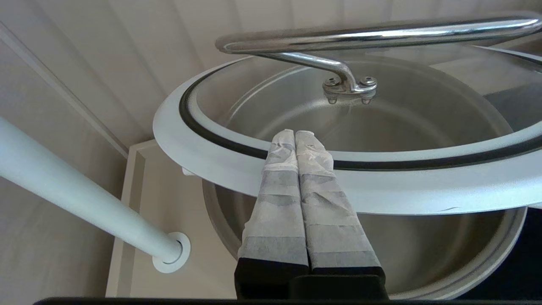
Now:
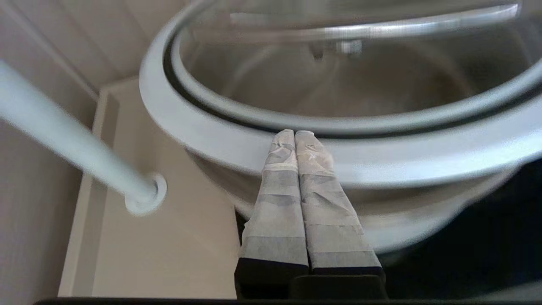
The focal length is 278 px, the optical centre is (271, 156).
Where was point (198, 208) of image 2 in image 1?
[220, 269]
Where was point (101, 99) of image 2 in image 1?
[130, 158]
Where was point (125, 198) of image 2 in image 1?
[152, 258]
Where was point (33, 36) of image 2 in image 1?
[76, 109]
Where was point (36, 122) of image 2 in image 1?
[92, 213]
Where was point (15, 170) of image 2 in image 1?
[59, 235]
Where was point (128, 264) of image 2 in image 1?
out of view
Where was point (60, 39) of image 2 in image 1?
[98, 109]
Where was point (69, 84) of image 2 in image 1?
[102, 146]
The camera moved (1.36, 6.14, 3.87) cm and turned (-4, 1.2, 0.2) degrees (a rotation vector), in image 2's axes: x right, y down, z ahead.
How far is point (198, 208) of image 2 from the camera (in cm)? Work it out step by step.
Match in image 1: (220, 269)
Lens distortion: small
Without the rotation = (220, 269) rotated by (4, -1.2, -0.2) degrees = (216, 248)
Parallax in y = 248 - 208 = 40 px
Pixels from centre = 248 - 156 = 92 px
Depth = (focal length * move down - pixels from centre * move ahead) / parallax = (278 * 6.14 - 92 * 3.87) / 40 = (1706.92 - 356.04) / 40 = 1350.88 / 40 = 33.8 cm
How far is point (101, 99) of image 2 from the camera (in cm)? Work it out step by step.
Match in image 1: (130, 158)
Lens distortion: small
Without the rotation = (130, 158) rotated by (4, -1.2, -0.2) degrees = (122, 139)
Parallax in y = 139 - 99 = 40 px
Pixels from centre = 139 - 156 = -17 px
Depth = (focal length * move down - pixels from centre * move ahead) / parallax = (278 * 6.14 - (-17) * 3.87) / 40 = (1706.92 - (-65.79)) / 40 = 1772.71 / 40 = 44.3 cm
